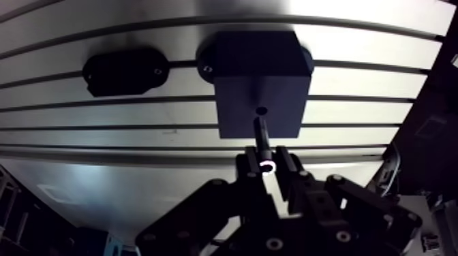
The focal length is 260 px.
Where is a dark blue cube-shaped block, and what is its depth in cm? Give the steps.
Location: (263, 61)
Edge pixels: (214, 84), (309, 84)
Span in pixels = 309 − 214 = 95 px
Actual span ≈ 7.3 cm
Depth = focal length × actual span / span in pixels = 260 × 7.3 / 95 = 20.0 cm
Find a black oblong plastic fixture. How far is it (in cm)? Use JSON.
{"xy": [129, 71], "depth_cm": 25.7}
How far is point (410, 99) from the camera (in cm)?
28.4
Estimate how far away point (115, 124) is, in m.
0.347
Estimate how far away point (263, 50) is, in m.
0.211
